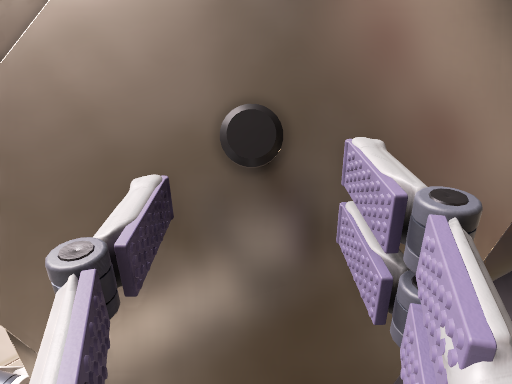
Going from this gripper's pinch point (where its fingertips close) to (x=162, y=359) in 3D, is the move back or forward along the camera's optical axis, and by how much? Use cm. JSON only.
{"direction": "forward", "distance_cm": 9.0}

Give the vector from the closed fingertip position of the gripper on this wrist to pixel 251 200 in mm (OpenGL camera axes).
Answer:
(-3, 3, -93)

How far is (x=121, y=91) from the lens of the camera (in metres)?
0.225

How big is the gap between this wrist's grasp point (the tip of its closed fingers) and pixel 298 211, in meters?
0.096

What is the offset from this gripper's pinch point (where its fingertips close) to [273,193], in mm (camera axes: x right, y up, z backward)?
(10, 7, -93)

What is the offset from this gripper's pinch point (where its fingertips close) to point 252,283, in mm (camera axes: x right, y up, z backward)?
(-2, -47, -91)

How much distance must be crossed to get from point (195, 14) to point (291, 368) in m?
0.222

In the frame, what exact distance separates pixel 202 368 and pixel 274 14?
21.9cm

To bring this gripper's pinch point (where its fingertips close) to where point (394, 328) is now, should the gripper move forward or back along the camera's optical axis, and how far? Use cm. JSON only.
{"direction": "back", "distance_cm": 2.5}

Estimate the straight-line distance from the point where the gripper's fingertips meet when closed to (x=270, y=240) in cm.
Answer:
9.5

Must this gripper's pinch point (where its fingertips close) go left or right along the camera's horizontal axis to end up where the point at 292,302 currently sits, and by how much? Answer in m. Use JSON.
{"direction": "right", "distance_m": 0.022}

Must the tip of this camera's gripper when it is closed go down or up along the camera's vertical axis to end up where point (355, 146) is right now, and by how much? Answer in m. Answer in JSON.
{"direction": "up", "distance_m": 0.023}

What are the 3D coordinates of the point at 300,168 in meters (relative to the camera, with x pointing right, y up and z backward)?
(0.027, 0.014, -0.223)

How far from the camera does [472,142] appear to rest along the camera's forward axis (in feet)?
0.733

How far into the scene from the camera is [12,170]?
0.736ft

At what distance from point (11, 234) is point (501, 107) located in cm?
30.7

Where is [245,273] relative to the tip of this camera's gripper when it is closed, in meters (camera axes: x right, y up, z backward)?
(-0.006, -0.041, -0.092)

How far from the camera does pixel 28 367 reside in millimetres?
227

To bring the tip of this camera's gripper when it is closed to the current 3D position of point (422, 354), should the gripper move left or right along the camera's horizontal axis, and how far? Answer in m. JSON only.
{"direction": "right", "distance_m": 0.036}

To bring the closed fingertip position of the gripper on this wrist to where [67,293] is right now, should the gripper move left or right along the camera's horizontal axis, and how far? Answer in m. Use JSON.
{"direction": "left", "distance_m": 0.041}
